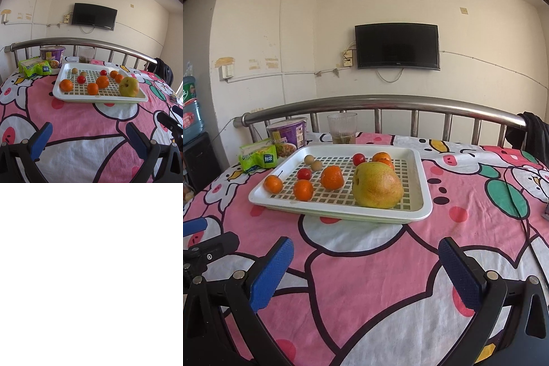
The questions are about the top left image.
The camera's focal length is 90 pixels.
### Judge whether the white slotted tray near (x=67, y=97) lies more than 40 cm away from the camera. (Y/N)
N

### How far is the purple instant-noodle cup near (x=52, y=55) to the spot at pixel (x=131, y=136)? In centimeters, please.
40.2 cm

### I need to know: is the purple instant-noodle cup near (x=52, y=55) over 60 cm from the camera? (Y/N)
N

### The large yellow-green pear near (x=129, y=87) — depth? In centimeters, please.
24.9 cm

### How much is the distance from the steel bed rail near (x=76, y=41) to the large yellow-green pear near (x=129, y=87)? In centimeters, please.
51.2 cm

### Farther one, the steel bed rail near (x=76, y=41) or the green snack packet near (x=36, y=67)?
The steel bed rail

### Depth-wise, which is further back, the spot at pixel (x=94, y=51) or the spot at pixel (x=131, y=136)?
The spot at pixel (x=94, y=51)

